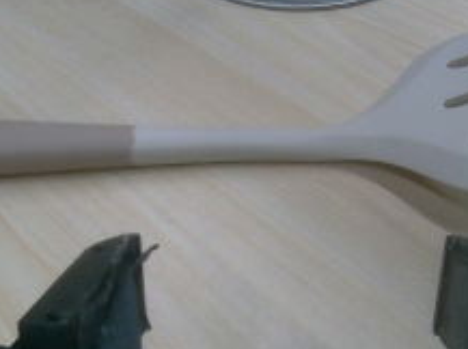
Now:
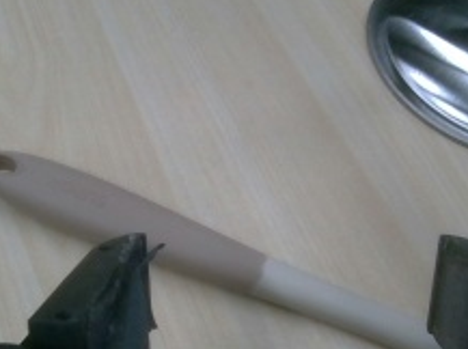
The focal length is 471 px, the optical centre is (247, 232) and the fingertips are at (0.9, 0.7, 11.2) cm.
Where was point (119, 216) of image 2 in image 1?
out of view
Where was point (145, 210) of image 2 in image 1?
[3, 129]
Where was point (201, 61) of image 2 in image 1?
[33, 23]
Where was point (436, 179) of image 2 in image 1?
[274, 39]
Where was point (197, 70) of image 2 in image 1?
[31, 30]
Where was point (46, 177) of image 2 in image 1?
out of view
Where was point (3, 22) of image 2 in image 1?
out of view
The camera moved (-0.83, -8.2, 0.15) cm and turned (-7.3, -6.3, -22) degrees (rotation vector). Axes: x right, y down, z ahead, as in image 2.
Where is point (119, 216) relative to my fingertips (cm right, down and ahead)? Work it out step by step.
Match in image 1: out of view, so can't triangulate
Depth ≈ 17.8 cm
Right of the camera = (x - centre x) × depth / focal length = (119 - 247) × 17.8 / 471 = -4.8 cm
Down from the camera = (y - centre y) × depth / focal length = (216 - 232) × 17.8 / 471 = -0.6 cm
Offset = (right, down, depth) - fingertips = (-4.8, -0.6, 17.8) - (0.9, 0.7, 11.2) = (-5.7, -1.3, 6.6) cm
Between the fingers? no
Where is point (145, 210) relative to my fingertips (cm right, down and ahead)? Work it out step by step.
Match in image 1: (3, 129)
Lens distortion: small
With the camera's turn undone = (3, 129) rotated by (7.3, 6.3, 22) degrees = (121, -4)
Shift in y = -4 - 210 = -214 px
Pixels from centre = -4 - 232 = -236 px
Depth = (focal length × move down - pixels from centre × move ahead) / shift = (471 × (-8.2) - (-236) × 0.15) / (-214) = (-3862.2 - (-35.4)) / (-214) = -3826.8 / (-214) = 17.9 cm
Right of the camera = (x - centre x) × depth / focal length = (145 - 247) × 17.9 / 471 = -3.9 cm
Down from the camera = (y - centre y) × depth / focal length = (210 - 232) × 17.9 / 471 = -0.8 cm
Offset = (right, down, depth) - fingertips = (-3.9, -0.8, 17.9) - (0.9, 0.7, 11.2) = (-4.8, -1.5, 6.7) cm
Between the fingers? no
